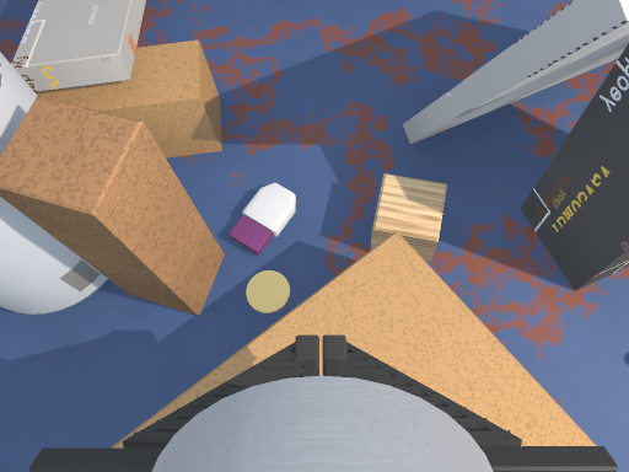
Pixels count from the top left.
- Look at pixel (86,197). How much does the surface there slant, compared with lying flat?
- Approx. 0 deg
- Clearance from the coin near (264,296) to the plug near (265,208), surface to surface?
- Approx. 0.7 centimetres
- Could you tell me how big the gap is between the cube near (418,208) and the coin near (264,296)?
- Approx. 3.9 centimetres
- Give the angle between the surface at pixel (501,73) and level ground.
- Approx. 90 deg
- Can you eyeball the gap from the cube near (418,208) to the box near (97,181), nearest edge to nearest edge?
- Approx. 6.6 centimetres
